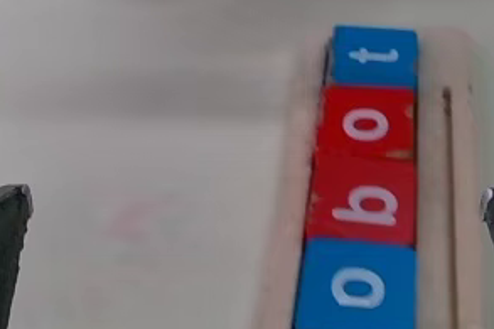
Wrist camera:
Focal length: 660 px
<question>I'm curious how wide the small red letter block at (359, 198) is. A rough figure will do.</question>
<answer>32 millimeters</answer>
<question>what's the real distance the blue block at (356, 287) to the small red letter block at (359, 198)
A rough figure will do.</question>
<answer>31 millimeters</answer>
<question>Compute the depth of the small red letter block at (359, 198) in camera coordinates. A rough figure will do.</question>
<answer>204 millimeters</answer>
